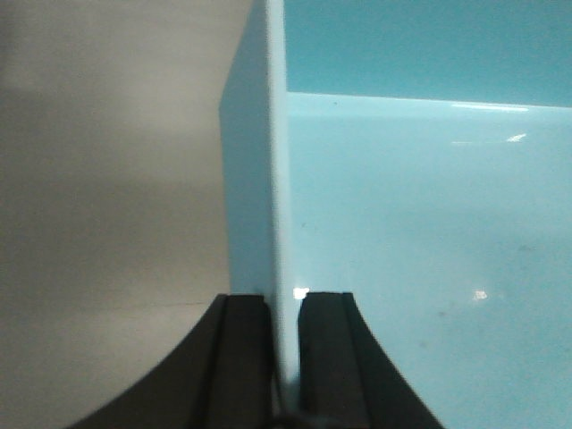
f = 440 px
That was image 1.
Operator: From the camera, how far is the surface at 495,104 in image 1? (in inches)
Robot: 9.6
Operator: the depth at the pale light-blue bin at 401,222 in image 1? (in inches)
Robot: 8.3
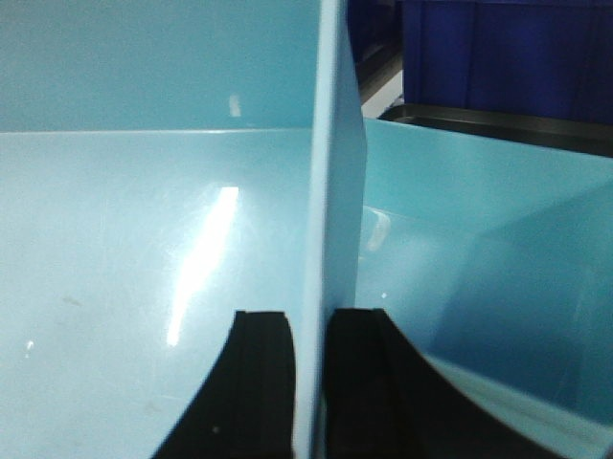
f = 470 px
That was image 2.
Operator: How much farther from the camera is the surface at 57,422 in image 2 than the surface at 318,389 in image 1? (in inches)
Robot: 4.7
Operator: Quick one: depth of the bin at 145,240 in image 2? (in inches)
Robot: 8.5
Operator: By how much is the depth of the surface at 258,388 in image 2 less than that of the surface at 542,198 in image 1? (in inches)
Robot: 6.2
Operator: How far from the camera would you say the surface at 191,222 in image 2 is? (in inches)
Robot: 8.5
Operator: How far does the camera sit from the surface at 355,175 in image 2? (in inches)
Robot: 7.0
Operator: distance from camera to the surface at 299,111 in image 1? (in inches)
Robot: 8.6
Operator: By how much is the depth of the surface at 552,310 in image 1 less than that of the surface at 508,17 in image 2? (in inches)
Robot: 13.6
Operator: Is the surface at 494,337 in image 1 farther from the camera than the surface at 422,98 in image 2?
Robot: nope
